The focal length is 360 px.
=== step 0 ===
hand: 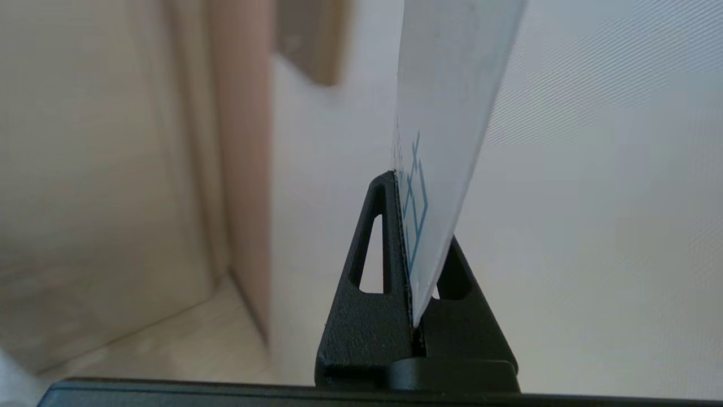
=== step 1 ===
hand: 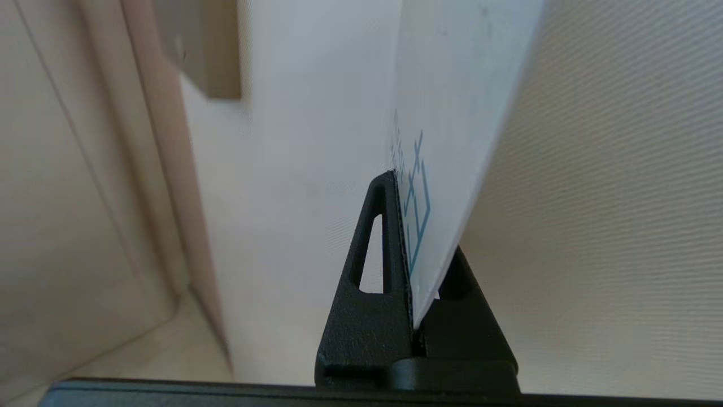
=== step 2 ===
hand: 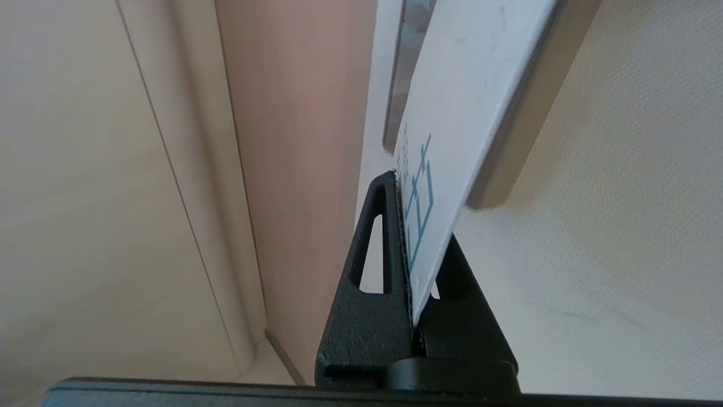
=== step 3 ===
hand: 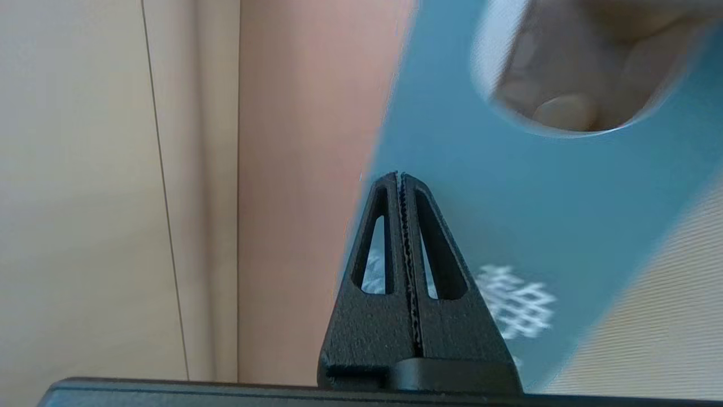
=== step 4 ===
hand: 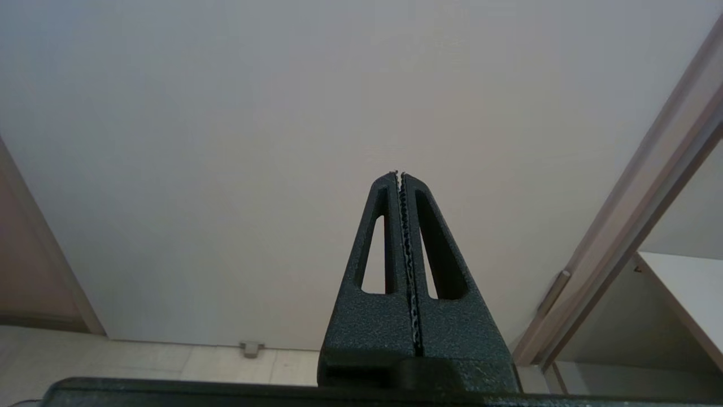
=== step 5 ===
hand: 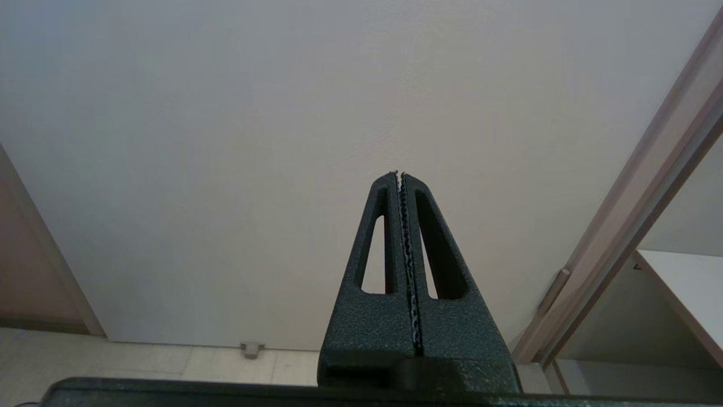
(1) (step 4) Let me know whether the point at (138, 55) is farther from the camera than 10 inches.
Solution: Yes.
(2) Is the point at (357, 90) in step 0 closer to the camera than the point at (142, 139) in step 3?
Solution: Yes.
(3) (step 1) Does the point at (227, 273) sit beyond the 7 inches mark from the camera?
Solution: Yes.
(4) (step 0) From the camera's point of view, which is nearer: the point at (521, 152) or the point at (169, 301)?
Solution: The point at (521, 152).
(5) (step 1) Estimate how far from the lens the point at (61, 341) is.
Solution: 30.2 inches.
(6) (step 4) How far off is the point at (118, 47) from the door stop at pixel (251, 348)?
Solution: 24.6 inches.
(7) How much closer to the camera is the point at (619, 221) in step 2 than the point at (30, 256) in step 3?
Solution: 9.2 inches.
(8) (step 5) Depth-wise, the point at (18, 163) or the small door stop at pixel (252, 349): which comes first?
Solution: The point at (18, 163).
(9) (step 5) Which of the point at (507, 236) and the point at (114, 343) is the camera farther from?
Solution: The point at (114, 343).
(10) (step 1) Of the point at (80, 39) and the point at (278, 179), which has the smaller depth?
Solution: The point at (278, 179).
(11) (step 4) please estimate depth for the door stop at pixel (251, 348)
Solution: 31.5 inches.
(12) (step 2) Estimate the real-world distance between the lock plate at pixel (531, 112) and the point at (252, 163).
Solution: 19.4 inches.
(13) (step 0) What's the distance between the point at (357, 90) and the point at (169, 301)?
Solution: 35.7 inches.
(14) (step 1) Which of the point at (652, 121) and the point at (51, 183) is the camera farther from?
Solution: The point at (51, 183).
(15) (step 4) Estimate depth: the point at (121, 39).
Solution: 17.2 inches.
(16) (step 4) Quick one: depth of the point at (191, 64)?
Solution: 17.8 inches.
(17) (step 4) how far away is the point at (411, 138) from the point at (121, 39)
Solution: 15.1 inches.
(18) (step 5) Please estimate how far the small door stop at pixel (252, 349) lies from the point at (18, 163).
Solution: 21.1 inches.
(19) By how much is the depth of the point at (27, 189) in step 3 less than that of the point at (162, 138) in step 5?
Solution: 7.0 inches.
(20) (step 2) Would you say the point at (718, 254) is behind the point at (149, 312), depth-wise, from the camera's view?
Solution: No.
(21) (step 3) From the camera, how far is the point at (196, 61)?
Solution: 15.4 inches.
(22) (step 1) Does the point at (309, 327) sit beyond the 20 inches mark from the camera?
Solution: No.
